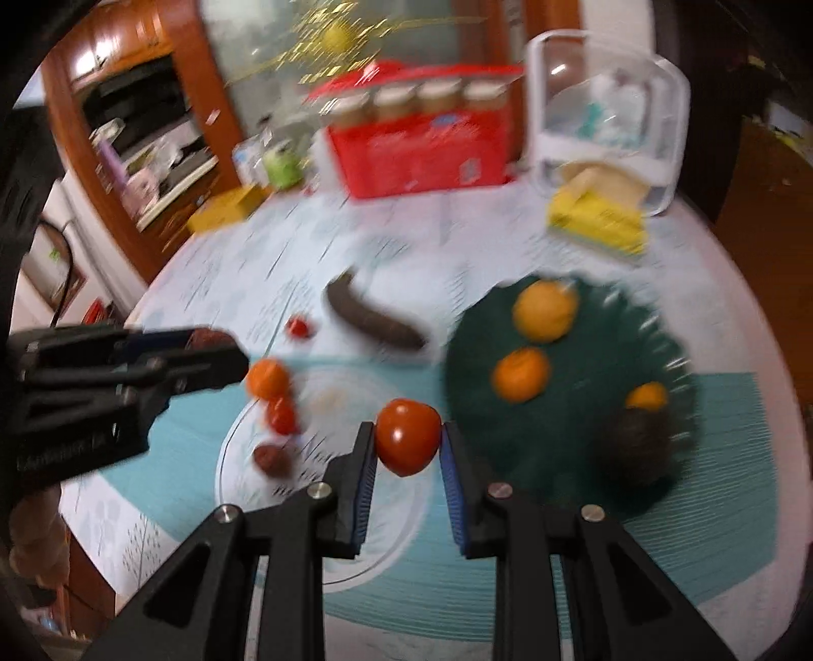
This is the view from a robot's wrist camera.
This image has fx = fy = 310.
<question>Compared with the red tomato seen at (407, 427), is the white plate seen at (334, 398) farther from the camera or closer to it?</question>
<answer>farther</answer>
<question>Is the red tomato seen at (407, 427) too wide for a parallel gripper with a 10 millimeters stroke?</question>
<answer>Yes</answer>
